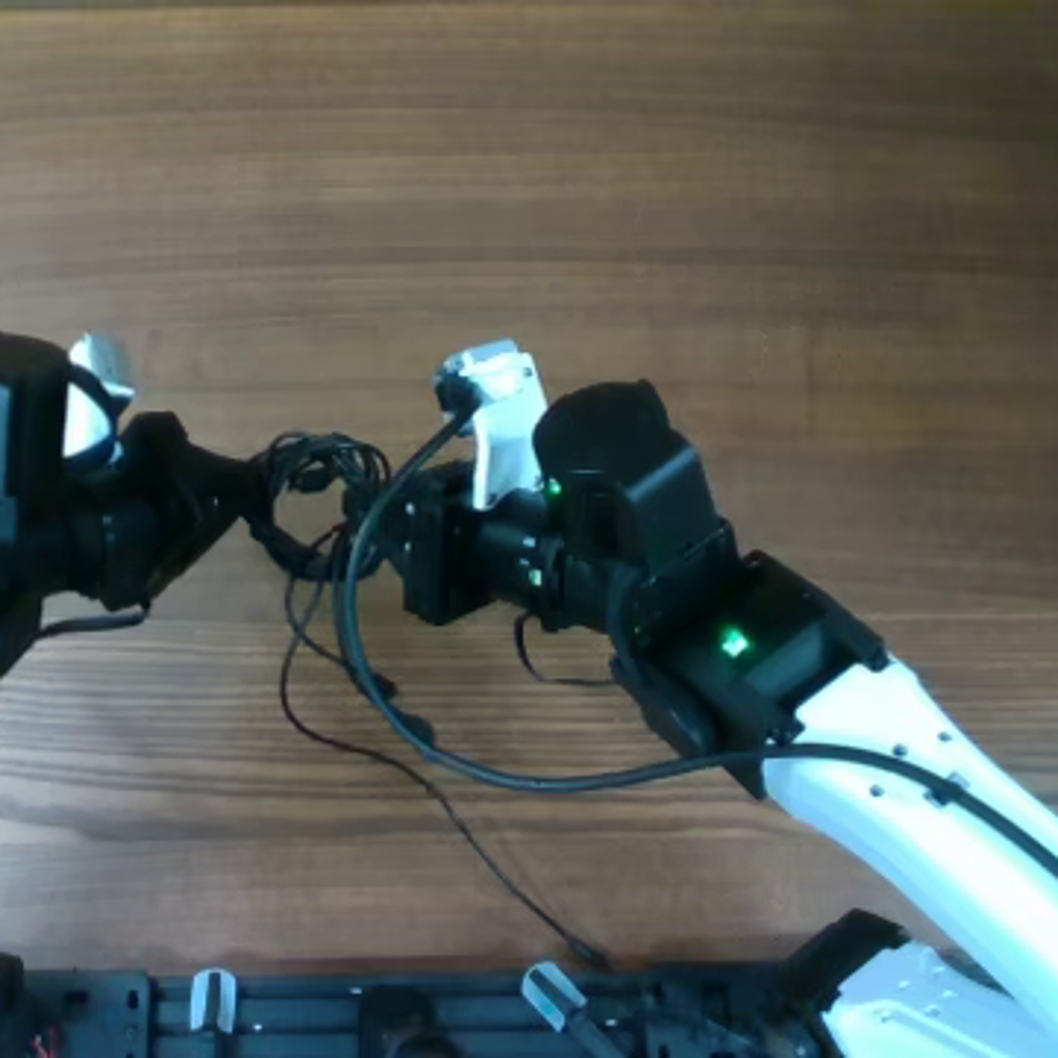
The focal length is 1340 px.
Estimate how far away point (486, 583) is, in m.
0.65
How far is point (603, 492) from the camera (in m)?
0.55
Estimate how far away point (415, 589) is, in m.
0.65
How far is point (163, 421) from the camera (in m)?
0.68
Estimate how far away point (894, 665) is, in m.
0.52
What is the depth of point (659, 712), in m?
0.55
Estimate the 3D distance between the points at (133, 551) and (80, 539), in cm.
3.7
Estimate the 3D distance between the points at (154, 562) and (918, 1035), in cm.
42.2
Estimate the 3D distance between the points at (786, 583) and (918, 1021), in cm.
22.6
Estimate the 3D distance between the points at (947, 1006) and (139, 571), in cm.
43.6
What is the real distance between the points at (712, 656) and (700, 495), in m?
0.07
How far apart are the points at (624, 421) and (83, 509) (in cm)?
25.8
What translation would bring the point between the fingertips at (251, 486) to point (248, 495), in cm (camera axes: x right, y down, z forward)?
-0.1, 0.5, -1.6
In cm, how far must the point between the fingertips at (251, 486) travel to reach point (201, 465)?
4.5
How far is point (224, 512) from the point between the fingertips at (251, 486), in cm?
5.3
